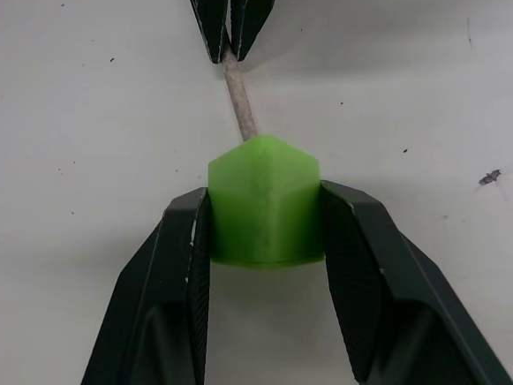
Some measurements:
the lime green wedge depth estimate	7.8 cm
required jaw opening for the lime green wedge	2.7 cm
